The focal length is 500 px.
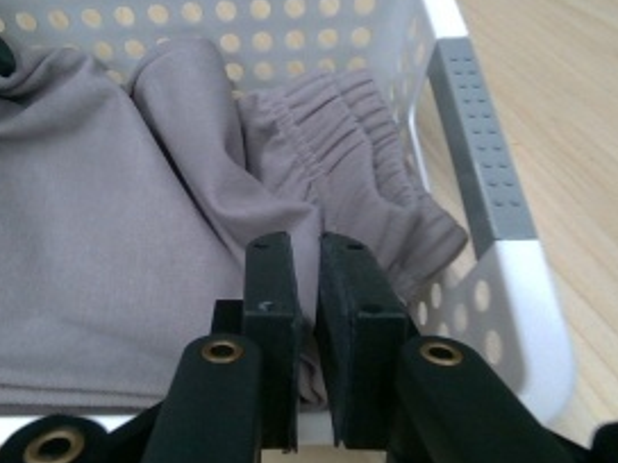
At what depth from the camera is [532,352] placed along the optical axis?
0.12 metres

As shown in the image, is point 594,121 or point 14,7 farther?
point 594,121

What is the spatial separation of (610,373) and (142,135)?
198 mm

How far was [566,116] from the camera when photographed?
10.22 inches

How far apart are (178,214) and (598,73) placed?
0.767 feet

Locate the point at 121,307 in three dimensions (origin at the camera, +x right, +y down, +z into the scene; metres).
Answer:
(-0.067, 0.027, 0.170)

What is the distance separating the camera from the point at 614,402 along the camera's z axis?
0.609 feet

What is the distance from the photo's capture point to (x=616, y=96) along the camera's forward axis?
0.27 metres

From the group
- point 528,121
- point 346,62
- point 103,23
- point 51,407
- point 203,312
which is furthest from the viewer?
point 528,121

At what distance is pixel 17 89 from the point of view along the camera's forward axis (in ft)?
0.62

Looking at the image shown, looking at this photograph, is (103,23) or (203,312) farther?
(103,23)

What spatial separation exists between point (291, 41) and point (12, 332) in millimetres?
158

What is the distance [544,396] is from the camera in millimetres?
112

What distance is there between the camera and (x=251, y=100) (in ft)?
0.69

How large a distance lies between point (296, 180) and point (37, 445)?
0.500 feet

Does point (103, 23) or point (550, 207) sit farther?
point (550, 207)

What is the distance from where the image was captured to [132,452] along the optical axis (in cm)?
5.9

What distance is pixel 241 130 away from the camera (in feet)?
0.68

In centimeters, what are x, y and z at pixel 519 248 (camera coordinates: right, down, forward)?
(5.2, 0.4, 13.0)

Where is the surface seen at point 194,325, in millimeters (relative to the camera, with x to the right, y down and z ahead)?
(-40, 33, 169)

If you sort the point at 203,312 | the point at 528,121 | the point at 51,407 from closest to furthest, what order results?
the point at 51,407, the point at 203,312, the point at 528,121

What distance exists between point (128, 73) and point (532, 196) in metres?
0.19

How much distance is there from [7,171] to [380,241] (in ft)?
0.47
